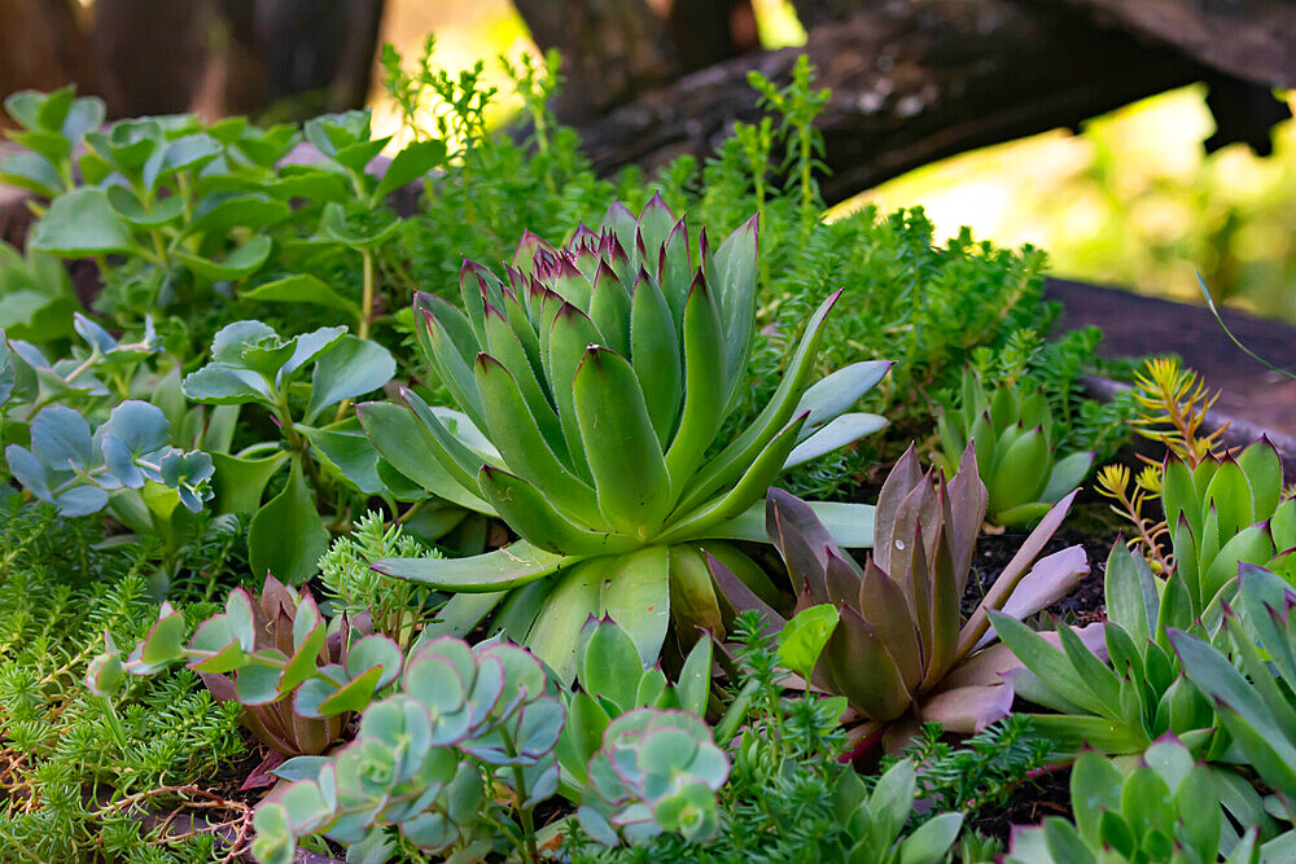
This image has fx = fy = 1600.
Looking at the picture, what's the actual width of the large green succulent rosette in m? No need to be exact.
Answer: 0.12 metres
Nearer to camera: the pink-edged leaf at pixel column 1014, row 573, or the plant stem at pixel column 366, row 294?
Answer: the pink-edged leaf
